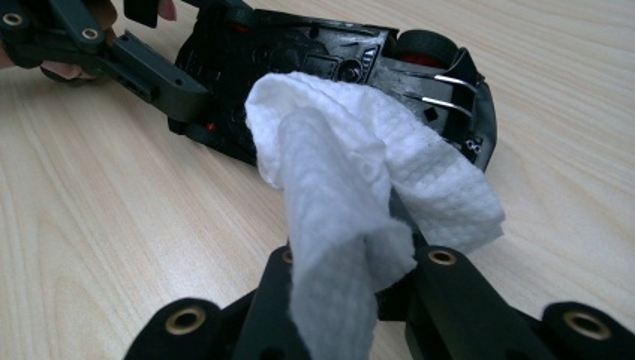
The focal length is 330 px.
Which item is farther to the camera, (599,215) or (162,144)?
(162,144)

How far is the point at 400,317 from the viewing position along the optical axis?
7.9 centimetres

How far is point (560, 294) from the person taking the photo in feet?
0.375

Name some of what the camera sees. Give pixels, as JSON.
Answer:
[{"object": "crumpled white wipe", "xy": [360, 186]}]

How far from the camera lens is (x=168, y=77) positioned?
0.434 ft

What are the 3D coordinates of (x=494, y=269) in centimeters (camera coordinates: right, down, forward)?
(6.8, 3.3, 12.2)

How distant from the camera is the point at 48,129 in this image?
204 mm

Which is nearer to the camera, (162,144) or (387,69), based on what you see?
(387,69)

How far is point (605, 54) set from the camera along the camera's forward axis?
174 millimetres

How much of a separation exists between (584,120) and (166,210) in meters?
0.205

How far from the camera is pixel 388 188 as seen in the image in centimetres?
8.4

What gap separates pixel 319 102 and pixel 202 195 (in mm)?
97

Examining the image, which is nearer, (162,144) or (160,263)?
(160,263)

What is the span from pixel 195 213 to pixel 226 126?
44 mm

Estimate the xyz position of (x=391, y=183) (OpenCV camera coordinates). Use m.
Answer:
(0.020, 0.001, 0.088)

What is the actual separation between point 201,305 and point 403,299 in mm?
46

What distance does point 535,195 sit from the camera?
0.446ft

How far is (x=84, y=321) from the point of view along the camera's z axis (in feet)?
0.436
